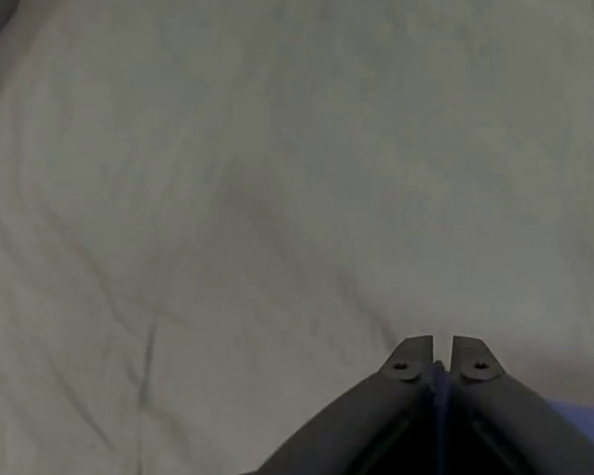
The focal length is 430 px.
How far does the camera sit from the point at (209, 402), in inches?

Depth: 9.1 in.

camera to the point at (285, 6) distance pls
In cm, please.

The depth is 37.2 cm.

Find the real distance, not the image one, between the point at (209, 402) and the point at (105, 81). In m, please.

They're about 0.320 m apart.

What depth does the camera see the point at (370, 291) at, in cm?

Somewhere near 23.0 cm.

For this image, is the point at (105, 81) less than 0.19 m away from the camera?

nope

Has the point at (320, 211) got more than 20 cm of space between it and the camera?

yep

